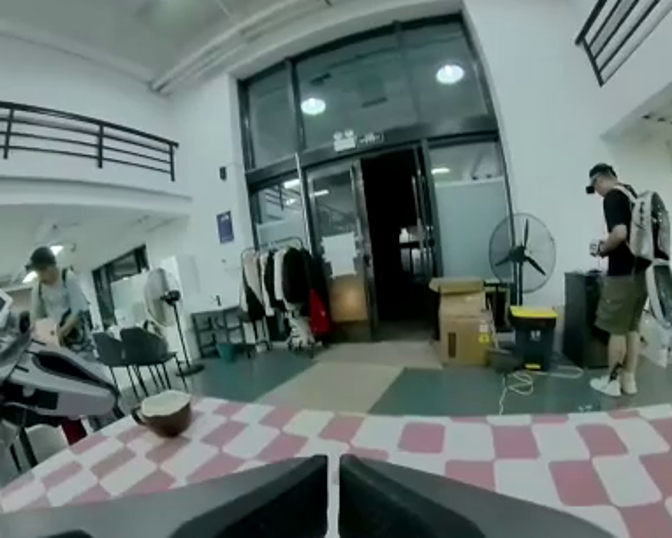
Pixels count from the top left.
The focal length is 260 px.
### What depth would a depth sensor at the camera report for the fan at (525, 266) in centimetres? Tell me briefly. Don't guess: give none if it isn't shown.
244 cm from the camera.

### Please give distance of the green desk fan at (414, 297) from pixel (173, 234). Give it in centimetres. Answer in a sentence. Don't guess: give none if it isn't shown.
none

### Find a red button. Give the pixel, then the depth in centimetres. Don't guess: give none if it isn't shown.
none

